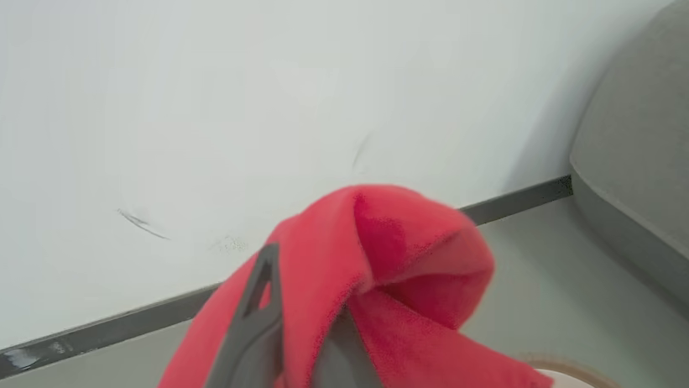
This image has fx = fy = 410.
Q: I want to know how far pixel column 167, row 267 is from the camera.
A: Around 465 mm.
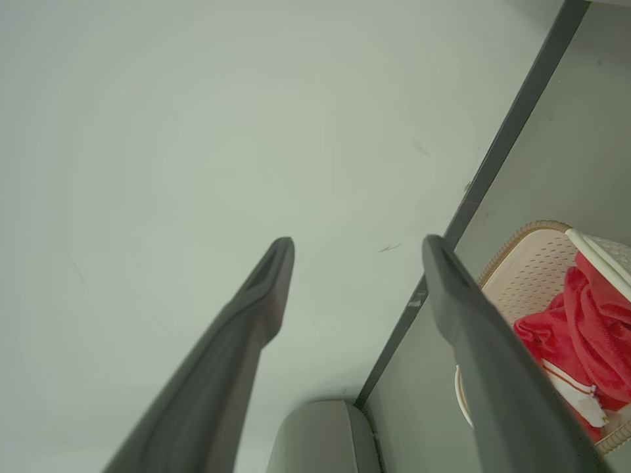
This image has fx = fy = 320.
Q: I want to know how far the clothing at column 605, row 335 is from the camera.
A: Around 283 mm.
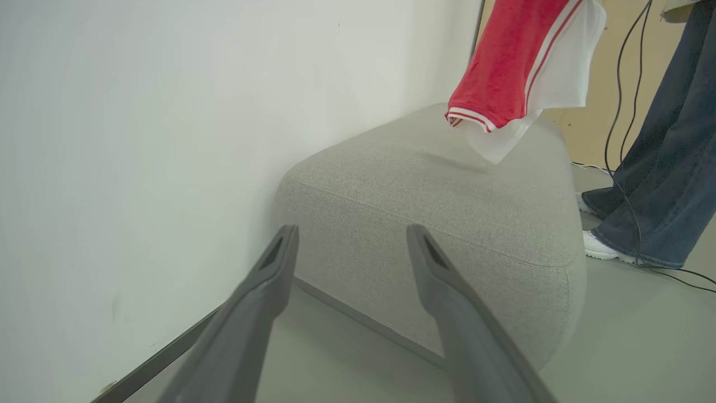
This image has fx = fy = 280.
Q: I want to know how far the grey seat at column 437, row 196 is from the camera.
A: Around 435 mm.
